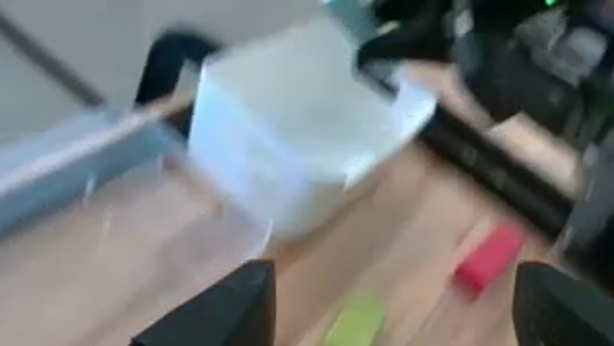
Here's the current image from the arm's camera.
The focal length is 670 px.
Question: Assess if point [419, 165] is at a larger distance from the camera than point [178, 250]. Write 1 for yes and 0 for no.
Answer: 1

Question: For point [9, 40] and point [316, 81], how much farther from the camera is the first, in centimeters? Round it. Leave out the unit.
Answer: 122

Question: Report the depth value at point [464, 200]. (Unit: centimeters) Round it. Leave out the unit.
Answer: 64

